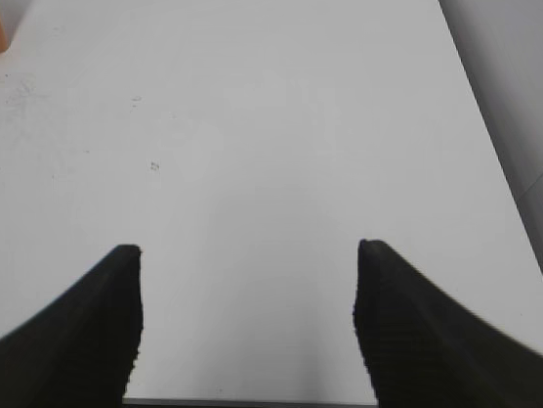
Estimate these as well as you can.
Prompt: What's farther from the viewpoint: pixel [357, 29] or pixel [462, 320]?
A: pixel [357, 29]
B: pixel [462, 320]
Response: A

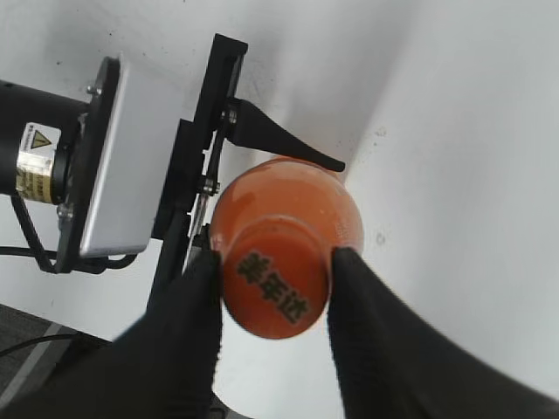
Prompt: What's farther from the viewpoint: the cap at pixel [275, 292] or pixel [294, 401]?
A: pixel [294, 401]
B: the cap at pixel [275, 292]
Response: A

